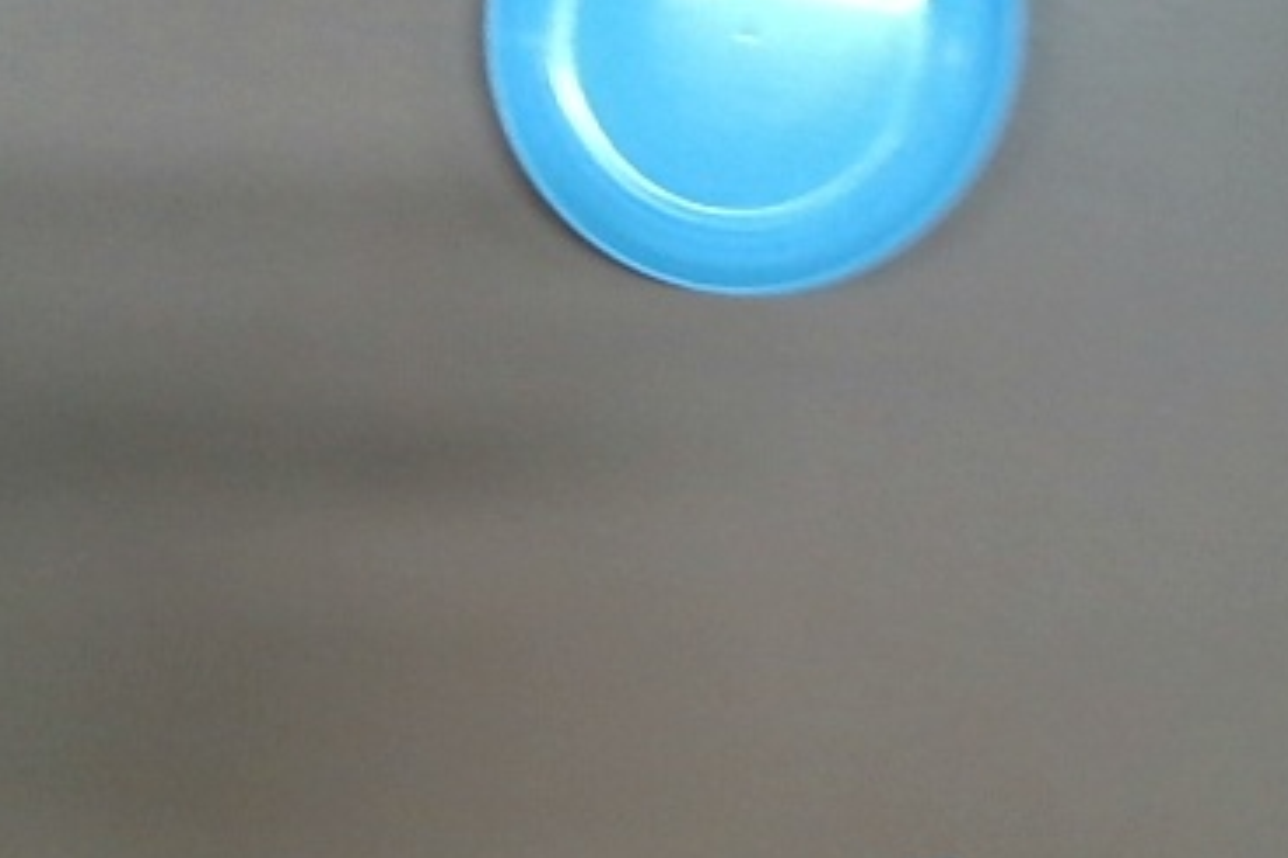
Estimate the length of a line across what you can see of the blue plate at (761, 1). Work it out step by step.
Physical span ≈ 19.9 cm
Opposite edges: (488, 22), (1023, 22)
Apparent span = 1023 - 488 = 535 px
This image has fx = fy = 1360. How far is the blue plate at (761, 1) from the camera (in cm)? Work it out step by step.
Distance from the camera = focal length * physical span / apparent span = 1360 * 19.9 / 535 = 50.6 cm
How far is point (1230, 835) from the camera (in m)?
0.599
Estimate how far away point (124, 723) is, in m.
0.620
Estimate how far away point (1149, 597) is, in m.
0.574
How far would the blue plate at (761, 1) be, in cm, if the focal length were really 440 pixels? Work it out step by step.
Distance from the camera = focal length * physical span / apparent span = 440 * 19.9 / 535 = 16.4 cm
